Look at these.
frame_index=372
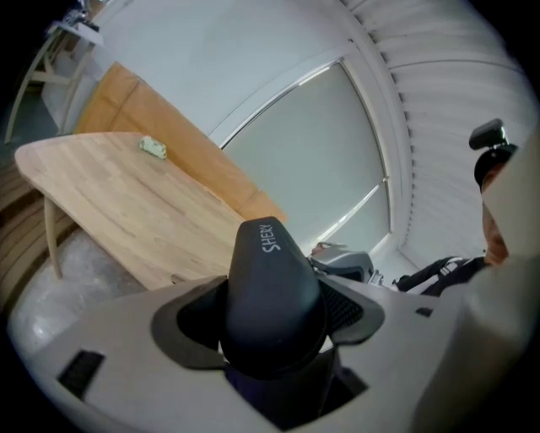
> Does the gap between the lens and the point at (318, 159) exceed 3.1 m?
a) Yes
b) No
b
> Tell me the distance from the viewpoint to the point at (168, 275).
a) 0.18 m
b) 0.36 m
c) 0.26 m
c
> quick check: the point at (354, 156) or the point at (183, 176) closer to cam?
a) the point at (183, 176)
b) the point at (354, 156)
a
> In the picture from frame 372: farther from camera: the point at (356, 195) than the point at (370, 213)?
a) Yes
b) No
b
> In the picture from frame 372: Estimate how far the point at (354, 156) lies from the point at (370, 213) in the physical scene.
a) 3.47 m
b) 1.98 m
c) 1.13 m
c
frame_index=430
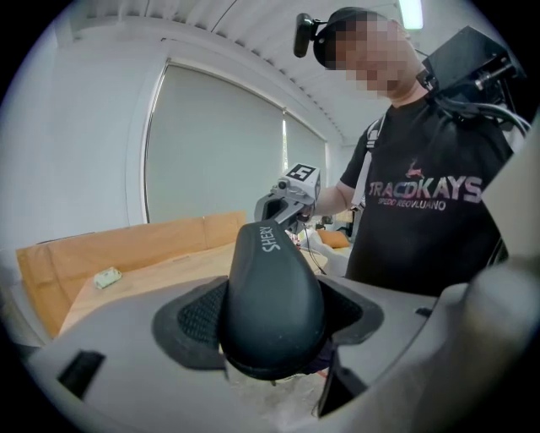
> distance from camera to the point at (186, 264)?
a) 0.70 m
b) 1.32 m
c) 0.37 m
a
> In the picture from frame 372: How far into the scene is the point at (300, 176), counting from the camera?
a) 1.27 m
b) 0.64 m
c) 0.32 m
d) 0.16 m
a
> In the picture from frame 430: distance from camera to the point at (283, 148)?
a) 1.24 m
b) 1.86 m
b
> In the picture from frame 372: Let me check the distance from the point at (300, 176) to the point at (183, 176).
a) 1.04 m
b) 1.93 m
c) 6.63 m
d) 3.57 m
a
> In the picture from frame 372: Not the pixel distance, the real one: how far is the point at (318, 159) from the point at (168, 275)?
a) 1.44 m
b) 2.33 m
a
